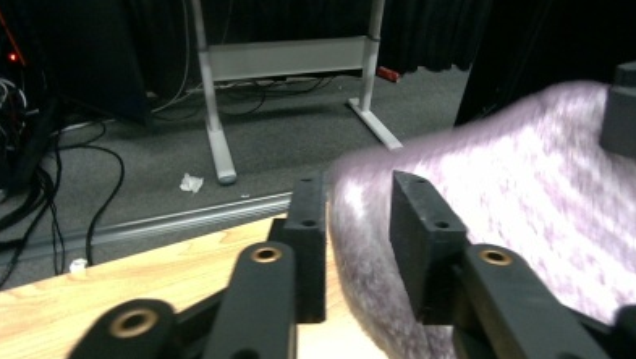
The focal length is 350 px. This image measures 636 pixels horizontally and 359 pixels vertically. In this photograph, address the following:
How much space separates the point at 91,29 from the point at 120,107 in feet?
0.94

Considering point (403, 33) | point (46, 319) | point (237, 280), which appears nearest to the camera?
point (237, 280)

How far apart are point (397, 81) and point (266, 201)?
1.31 metres

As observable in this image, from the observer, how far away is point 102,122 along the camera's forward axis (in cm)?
164.1

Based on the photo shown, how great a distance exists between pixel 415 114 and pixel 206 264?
5.652 feet

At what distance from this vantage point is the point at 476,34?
2248 millimetres

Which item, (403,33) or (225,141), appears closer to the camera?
(225,141)

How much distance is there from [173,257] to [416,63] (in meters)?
2.19

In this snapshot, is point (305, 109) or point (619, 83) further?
point (305, 109)

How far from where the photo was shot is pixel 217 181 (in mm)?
1361

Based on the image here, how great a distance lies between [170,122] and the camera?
5.481 ft

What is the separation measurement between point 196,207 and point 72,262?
15.38 inches

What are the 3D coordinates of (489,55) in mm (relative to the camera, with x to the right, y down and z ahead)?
(630, -455, 1272)

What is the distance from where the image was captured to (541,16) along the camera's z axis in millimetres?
1082

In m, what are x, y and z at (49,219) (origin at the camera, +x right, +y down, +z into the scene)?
(-0.890, 0.132, 1.174)

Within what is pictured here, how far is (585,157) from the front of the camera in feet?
0.45

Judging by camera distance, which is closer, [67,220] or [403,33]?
[67,220]

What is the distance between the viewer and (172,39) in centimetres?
163.7

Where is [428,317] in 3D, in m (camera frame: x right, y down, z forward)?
(0.025, 0.032, 0.080)

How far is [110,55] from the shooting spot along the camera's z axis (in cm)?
124.1

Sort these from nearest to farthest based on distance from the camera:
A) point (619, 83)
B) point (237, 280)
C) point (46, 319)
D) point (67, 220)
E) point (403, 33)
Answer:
point (237, 280) → point (619, 83) → point (46, 319) → point (67, 220) → point (403, 33)

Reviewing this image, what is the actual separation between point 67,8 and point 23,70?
43.6cm

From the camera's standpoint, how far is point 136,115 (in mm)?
1363
